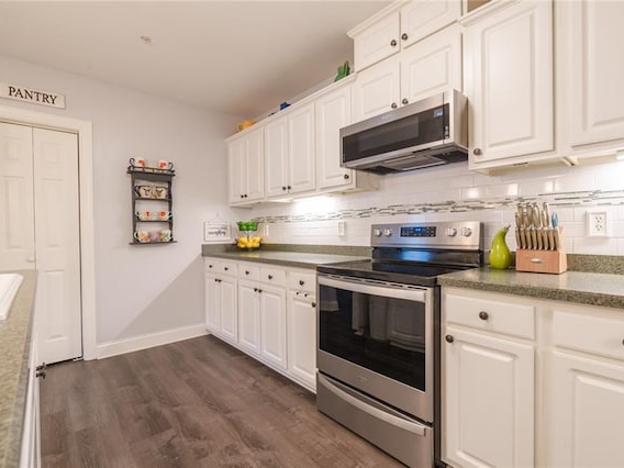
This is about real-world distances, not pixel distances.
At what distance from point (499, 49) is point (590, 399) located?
4.98ft

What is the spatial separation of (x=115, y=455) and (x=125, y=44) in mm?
2673

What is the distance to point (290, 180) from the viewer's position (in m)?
2.91

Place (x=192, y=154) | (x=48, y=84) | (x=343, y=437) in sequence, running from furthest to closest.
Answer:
(x=192, y=154)
(x=48, y=84)
(x=343, y=437)

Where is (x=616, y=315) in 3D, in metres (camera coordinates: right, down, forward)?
(0.98, 0.26, 1.09)

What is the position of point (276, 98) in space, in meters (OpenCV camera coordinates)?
(-0.37, -1.40, 3.49)

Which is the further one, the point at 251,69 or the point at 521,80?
the point at 251,69

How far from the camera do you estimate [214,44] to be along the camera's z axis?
250 cm

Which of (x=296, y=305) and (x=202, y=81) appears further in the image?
(x=202, y=81)

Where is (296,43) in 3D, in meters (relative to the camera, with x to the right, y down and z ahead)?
(-0.12, -1.41, 2.49)

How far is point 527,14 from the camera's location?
152 centimetres

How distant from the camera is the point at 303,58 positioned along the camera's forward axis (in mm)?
2691

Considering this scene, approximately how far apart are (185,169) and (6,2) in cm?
176

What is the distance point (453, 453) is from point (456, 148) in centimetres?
145

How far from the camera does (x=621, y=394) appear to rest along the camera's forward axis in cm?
109

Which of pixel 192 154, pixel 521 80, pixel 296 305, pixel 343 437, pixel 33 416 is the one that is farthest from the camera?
pixel 192 154

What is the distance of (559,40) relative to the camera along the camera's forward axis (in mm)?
1447

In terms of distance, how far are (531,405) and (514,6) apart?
1.73 meters

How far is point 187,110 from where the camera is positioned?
3.58 m

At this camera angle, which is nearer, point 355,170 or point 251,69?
point 355,170

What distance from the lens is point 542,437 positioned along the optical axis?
1.26 meters

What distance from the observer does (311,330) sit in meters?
2.24

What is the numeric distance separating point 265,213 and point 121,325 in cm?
179
